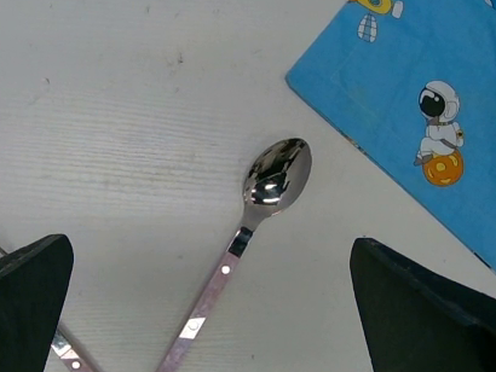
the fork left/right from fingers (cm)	left by 10.0
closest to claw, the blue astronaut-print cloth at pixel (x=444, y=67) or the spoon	spoon
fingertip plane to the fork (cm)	3.5
